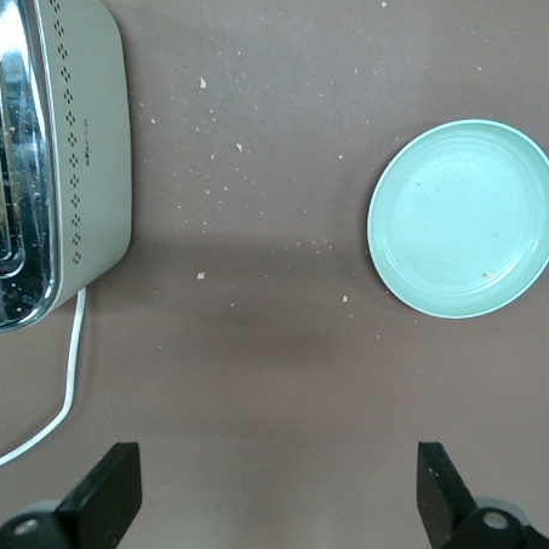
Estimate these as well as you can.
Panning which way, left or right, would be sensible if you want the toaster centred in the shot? Left.
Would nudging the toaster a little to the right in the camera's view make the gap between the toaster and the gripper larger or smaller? Smaller.
